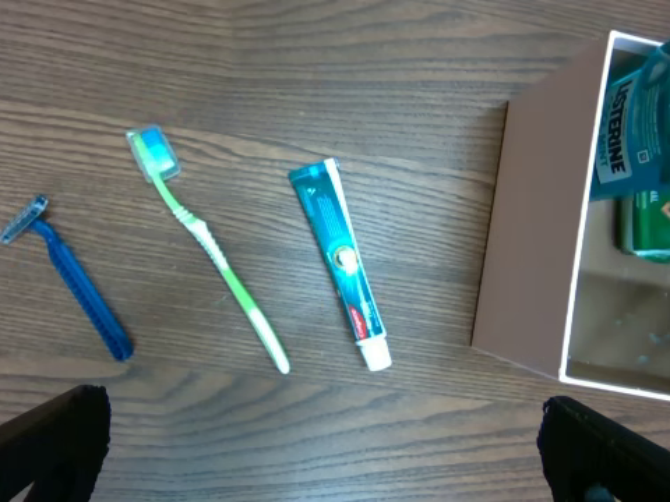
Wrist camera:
which nearer point (95,59) or point (653,32): point (95,59)
less depth (point (292,431) vs point (589,152)): point (589,152)
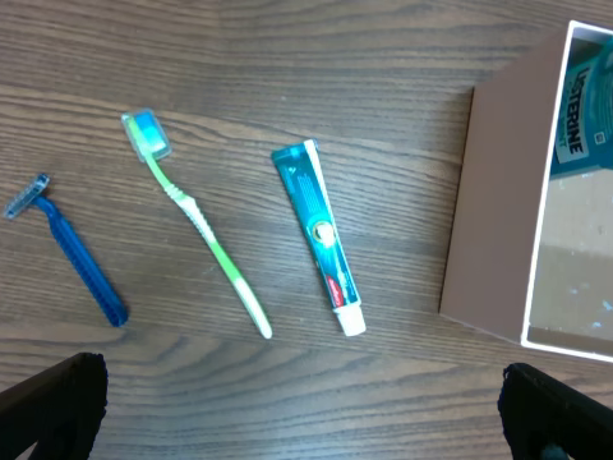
which nearer point (263,400) or point (547,105): point (547,105)
